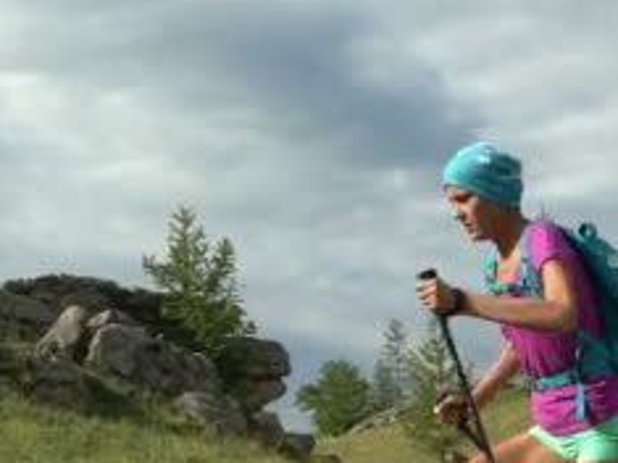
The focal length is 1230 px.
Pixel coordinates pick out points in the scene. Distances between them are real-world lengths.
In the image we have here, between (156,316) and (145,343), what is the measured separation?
15764 mm

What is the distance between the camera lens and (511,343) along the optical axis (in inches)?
220

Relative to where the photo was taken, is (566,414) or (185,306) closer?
(566,414)

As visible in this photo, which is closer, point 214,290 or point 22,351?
point 22,351

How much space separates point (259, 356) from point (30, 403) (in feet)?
63.7

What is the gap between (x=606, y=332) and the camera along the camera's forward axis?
5122mm

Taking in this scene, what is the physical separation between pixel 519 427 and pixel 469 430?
51135 millimetres

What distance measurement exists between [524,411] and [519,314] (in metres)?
56.3

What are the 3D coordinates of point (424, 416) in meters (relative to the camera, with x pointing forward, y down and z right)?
(50.28, 7.68, 4.79)

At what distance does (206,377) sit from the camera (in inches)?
1224

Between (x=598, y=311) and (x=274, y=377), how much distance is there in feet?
122

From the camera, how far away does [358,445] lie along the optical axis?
62.9m

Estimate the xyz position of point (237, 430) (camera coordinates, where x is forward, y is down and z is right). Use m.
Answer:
(28.17, 4.58, -1.63)

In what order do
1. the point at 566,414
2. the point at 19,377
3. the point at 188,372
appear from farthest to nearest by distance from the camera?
the point at 188,372
the point at 19,377
the point at 566,414

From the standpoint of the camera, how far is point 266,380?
137 feet

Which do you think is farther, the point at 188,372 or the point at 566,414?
the point at 188,372

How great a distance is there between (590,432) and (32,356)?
2292 cm

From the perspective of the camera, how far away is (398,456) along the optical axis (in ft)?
183

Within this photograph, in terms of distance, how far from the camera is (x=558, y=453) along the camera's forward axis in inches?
208

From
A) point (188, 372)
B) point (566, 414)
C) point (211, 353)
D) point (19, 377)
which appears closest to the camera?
point (566, 414)

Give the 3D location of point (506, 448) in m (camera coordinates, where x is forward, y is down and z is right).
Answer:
(5.53, 0.99, 0.90)

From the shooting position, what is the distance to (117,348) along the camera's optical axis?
95.3ft

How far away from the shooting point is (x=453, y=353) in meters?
5.51
